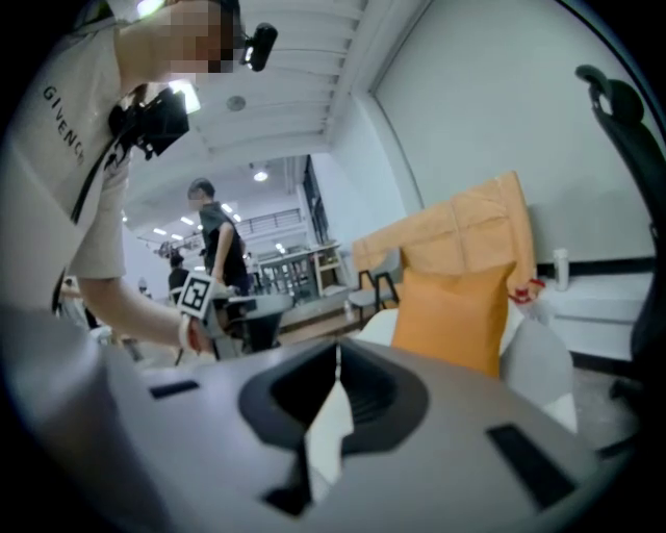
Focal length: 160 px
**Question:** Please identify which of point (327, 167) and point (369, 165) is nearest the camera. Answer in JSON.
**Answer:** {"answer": "point (369, 165)"}

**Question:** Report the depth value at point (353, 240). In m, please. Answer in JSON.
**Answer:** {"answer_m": 2.43}

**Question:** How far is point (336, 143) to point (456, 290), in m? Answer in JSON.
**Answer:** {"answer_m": 2.52}

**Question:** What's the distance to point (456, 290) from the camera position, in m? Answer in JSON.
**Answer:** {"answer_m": 0.35}

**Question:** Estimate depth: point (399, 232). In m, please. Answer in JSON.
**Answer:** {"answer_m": 1.32}

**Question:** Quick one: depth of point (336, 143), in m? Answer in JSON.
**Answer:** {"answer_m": 2.02}

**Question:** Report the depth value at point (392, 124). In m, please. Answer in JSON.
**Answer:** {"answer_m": 1.22}

